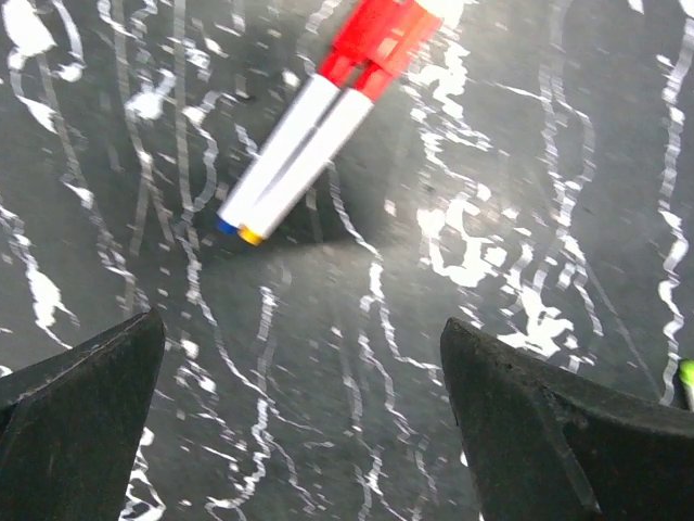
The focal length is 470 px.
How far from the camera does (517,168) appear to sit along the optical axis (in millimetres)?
199

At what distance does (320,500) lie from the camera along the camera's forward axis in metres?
0.261

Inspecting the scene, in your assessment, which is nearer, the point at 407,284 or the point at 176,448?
the point at 407,284

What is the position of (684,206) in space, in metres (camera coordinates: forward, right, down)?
(0.214, 0.145, -0.023)

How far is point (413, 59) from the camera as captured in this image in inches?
7.02

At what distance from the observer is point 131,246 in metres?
0.194

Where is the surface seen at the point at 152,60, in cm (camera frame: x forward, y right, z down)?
(16.8, -7.2, -7.4)

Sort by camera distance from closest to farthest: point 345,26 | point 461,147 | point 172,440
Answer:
point 345,26
point 461,147
point 172,440

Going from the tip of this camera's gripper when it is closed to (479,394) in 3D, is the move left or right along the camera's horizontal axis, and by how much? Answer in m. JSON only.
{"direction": "right", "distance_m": 0.047}

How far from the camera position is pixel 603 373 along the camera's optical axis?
9.65 inches

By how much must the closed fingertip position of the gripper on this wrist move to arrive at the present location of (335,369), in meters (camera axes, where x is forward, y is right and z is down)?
(0.080, 0.009, 0.033)

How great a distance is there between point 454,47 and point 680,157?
0.108 m

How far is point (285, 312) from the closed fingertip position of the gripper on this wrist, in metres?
0.066

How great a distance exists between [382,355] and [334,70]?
0.426 feet

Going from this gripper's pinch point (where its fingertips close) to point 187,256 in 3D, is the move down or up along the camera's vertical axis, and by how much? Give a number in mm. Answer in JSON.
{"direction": "up", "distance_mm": 22}

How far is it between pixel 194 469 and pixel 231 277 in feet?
0.382

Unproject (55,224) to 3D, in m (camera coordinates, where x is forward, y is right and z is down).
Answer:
(0.186, -0.122, -0.015)

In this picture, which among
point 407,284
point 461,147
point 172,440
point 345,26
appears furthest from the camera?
point 172,440

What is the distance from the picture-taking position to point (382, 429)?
245 millimetres

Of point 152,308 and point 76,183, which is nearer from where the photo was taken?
point 76,183

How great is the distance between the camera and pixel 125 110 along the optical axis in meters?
0.173

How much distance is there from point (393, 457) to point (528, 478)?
173mm

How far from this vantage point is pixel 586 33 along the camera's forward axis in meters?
0.182

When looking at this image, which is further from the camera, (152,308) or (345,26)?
(152,308)

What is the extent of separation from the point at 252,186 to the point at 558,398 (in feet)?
0.442

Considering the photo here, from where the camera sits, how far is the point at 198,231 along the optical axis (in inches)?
7.66

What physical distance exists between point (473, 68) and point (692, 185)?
0.110m
